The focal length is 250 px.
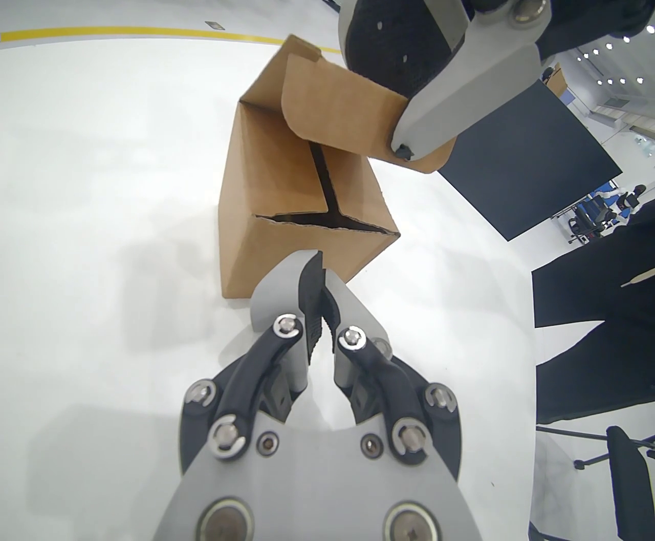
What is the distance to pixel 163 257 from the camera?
15.0 cm

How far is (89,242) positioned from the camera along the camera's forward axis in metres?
0.135

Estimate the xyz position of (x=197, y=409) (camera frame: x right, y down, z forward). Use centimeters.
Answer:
(-3.6, 4.0, 7.0)

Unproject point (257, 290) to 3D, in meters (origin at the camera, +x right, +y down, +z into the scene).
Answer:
(-0.022, 0.006, 0.088)

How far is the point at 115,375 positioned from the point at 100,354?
1.3 cm

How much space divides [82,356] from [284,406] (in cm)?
10.4

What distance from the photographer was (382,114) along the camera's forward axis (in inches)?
3.27

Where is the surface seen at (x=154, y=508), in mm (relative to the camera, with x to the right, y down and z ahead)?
(-71, 100, 95)

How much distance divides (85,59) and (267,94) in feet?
0.788

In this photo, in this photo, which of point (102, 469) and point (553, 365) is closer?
point (102, 469)

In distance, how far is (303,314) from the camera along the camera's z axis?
0.091m

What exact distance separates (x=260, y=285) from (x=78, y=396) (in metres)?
0.102

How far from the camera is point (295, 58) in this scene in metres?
0.066

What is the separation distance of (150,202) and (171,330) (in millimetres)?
93

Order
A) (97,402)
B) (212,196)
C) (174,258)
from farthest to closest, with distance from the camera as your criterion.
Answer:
1. (212,196)
2. (174,258)
3. (97,402)

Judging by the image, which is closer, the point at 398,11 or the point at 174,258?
the point at 398,11

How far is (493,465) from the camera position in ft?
0.605

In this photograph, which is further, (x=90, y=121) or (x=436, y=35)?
(x=90, y=121)

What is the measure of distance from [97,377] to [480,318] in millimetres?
333

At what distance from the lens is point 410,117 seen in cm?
8.0

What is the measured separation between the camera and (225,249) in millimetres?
142

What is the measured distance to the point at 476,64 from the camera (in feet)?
0.214

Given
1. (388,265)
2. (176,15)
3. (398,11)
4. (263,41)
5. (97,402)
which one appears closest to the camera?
(398,11)
